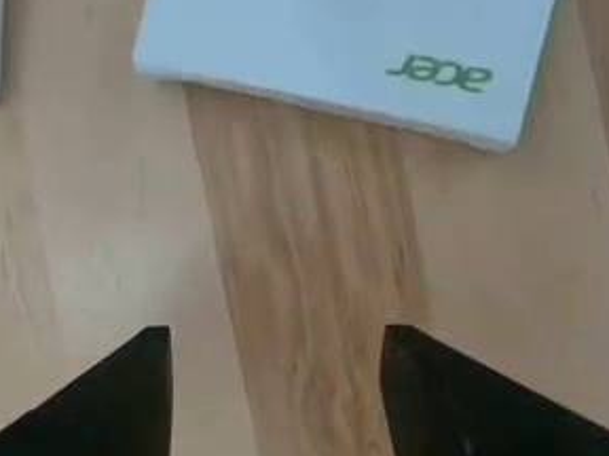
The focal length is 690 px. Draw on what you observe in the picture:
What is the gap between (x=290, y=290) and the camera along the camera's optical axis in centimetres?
16.2

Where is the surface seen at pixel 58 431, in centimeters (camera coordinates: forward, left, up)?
(6.7, 2.5, -2.1)

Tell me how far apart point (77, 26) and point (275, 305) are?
0.085 meters

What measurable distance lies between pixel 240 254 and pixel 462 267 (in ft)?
0.167

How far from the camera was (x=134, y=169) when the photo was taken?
0.540ft

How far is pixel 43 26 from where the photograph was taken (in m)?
0.166

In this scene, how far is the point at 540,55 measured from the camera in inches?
6.25

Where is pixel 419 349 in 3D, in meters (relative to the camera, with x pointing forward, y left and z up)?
(0.098, -0.016, -0.017)

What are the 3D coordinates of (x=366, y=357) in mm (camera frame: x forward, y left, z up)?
(161, -14, -30)

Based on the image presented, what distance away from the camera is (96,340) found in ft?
0.543

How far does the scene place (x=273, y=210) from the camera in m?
0.163

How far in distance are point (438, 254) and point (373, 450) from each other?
4.8cm

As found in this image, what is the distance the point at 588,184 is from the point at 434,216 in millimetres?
33

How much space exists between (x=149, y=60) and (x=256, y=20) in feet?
0.084

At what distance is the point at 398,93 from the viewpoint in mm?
147

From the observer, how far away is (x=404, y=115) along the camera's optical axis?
14.8cm

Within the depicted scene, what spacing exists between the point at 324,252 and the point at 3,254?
8.1 cm

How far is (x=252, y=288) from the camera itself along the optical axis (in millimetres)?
163
